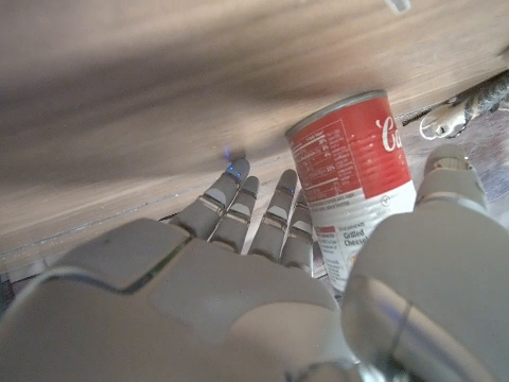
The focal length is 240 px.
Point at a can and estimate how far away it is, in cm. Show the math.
Pixel: (346, 139)
Opposite edges: (309, 204), (409, 174)
Size in pixels = √((409 - 309)² + (204 - 174)²) = 104 px
True size ≈ 5.7 cm
Depth = focal length · true size / size in pixels = 240 · 5.7 / 104 = 13.2 cm
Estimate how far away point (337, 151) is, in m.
0.13
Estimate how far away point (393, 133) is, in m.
0.13
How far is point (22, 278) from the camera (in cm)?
46.3
